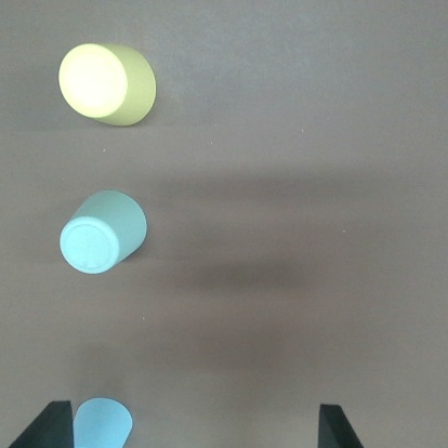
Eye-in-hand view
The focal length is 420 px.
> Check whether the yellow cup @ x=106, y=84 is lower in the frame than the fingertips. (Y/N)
N.
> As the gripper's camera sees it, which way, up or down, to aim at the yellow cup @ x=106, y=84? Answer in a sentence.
In the gripper's camera frame, the direction toward the yellow cup @ x=106, y=84 is up.
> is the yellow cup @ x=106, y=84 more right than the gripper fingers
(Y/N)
N
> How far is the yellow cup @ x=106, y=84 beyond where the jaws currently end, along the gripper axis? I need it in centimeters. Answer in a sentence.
Depth-wise, along the approach, the yellow cup @ x=106, y=84 lies in front of the fingers by 20.0 cm.
